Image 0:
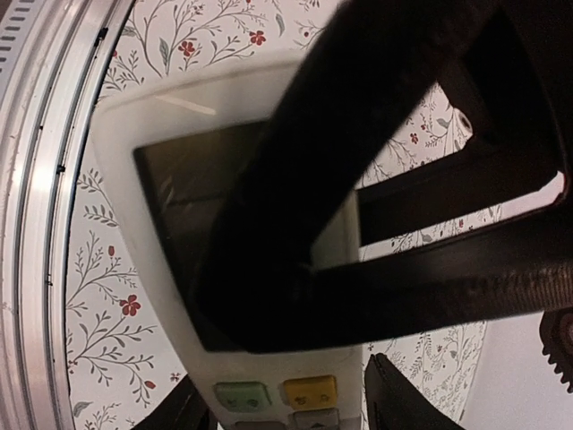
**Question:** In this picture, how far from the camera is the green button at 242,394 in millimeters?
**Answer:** 52 mm

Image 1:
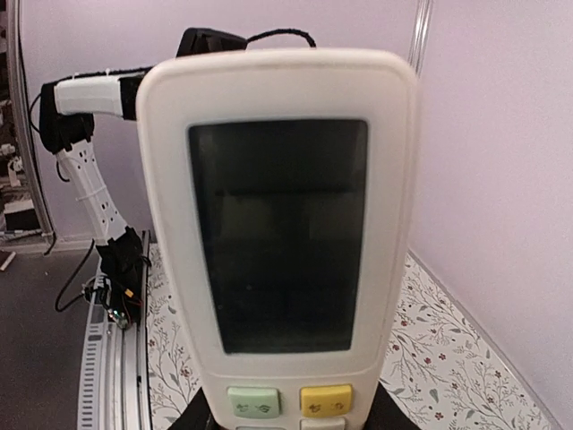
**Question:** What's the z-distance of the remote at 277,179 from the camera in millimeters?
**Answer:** 41 mm

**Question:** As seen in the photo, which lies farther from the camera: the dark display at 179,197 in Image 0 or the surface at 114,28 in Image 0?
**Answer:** the surface at 114,28 in Image 0

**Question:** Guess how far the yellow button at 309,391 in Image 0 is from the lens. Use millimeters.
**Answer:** 52 mm

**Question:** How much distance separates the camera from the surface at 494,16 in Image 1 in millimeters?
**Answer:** 494 mm

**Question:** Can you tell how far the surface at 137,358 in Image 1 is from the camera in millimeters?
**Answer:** 466 mm

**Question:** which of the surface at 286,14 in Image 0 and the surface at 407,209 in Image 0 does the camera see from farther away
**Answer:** the surface at 286,14 in Image 0

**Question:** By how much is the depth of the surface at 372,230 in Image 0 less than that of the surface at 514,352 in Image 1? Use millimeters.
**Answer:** 453 mm

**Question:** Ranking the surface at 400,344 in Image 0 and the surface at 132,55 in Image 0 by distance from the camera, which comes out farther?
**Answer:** the surface at 400,344 in Image 0

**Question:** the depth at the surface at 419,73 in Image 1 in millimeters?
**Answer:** 770 mm

